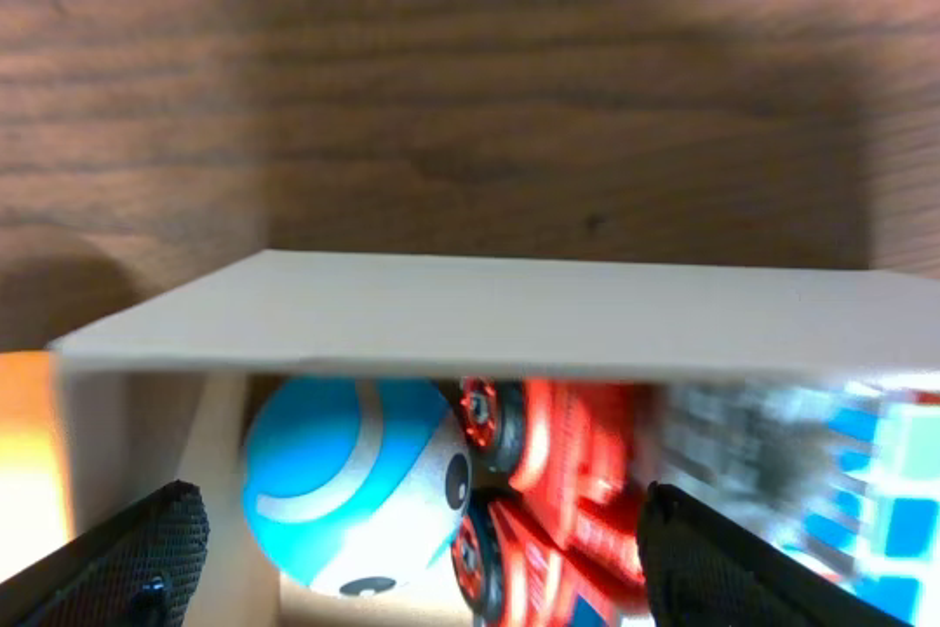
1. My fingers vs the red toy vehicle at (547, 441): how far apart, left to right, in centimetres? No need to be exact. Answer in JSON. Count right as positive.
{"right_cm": 3}
